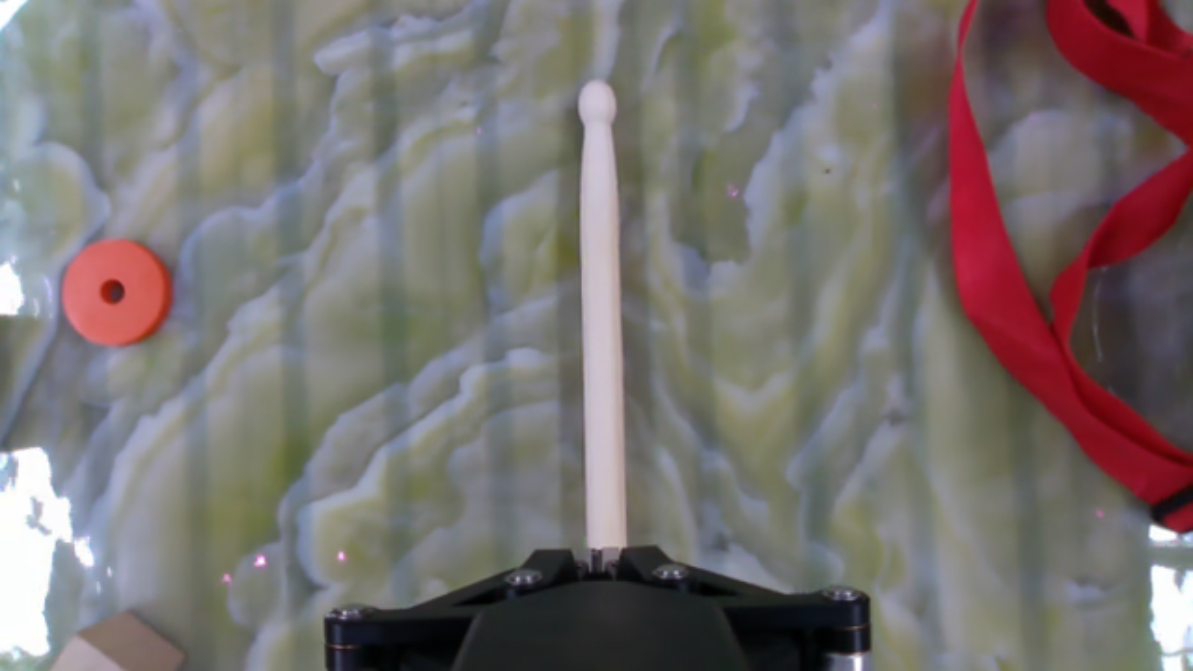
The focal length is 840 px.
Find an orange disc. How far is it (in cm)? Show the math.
Pixel: (118, 295)
Opposite edges: (62, 292), (170, 292)
Span in pixels = 170 - 62 = 108 px
Real span ≈ 4.3 cm
Distance from the camera = focal length · real span / span in pixels = 840 · 4.3 / 108 = 33.4 cm
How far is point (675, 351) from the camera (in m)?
0.330
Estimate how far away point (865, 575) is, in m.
0.323
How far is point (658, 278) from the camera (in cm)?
33.1
